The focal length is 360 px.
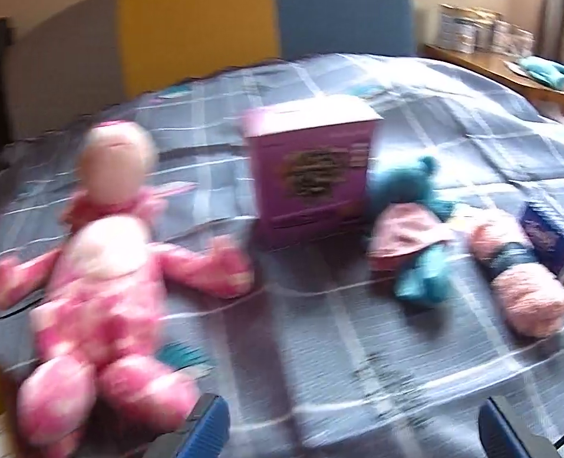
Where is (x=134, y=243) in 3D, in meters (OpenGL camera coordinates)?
(-0.108, -0.007, -0.248)

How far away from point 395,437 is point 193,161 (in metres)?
0.46

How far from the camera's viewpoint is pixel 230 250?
28.2 centimetres

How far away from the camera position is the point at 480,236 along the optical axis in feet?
0.95

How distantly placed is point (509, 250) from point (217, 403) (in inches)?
10.51

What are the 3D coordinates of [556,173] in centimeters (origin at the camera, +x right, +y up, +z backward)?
(38.4, 10.1, -41.1)

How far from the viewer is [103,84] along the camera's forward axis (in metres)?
0.78

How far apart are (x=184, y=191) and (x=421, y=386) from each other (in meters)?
0.35

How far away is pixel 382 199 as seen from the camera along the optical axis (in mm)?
319

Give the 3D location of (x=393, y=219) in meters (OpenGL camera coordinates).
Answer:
(0.094, 0.009, -0.300)

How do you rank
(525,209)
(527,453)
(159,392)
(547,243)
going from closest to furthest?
(527,453), (159,392), (547,243), (525,209)

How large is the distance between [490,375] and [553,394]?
0.05m

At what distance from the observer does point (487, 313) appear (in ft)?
0.81

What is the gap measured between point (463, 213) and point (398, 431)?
0.25 meters

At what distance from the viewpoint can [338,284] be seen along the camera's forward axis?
0.965ft

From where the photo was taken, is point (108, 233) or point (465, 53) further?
point (465, 53)

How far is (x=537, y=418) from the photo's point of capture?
171mm

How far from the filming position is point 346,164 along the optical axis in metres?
0.29

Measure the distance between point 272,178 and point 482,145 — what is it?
0.34 meters

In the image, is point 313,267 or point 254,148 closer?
point 254,148

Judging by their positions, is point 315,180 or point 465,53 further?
point 465,53

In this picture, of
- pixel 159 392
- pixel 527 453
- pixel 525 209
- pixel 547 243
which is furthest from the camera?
pixel 525 209

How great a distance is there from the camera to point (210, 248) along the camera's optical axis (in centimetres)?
28.8
